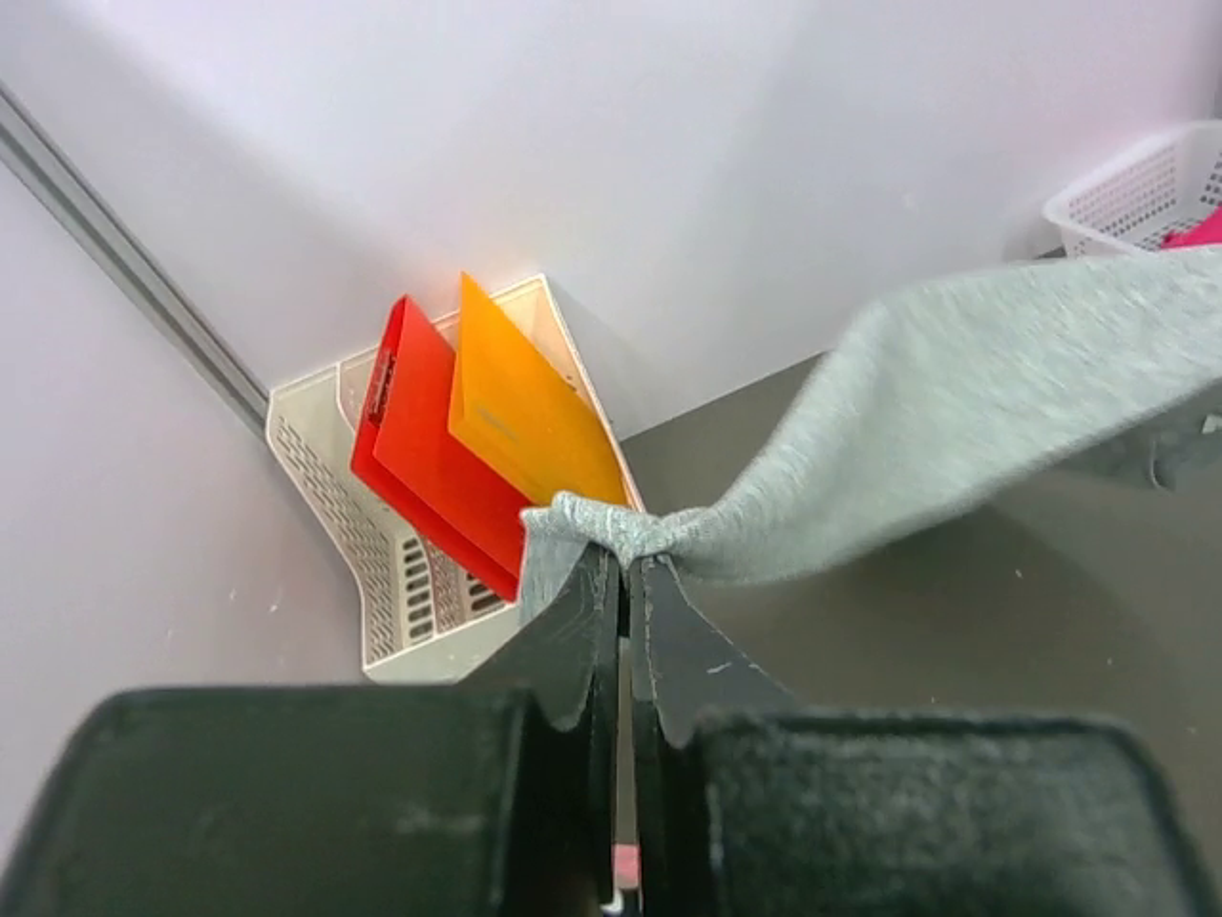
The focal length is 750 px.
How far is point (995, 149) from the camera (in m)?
0.868
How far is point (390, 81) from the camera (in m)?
0.647
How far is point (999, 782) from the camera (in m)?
0.031
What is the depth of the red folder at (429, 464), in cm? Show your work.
Actual size ≈ 24.5 cm
Opposite edges: (377, 360), (492, 590)
Apparent size = √((492 − 377)² + (590 − 360)²) = 257 px
Depth = focal length × actual size / apparent size = 750 × 24.5 / 257 = 71.5 cm
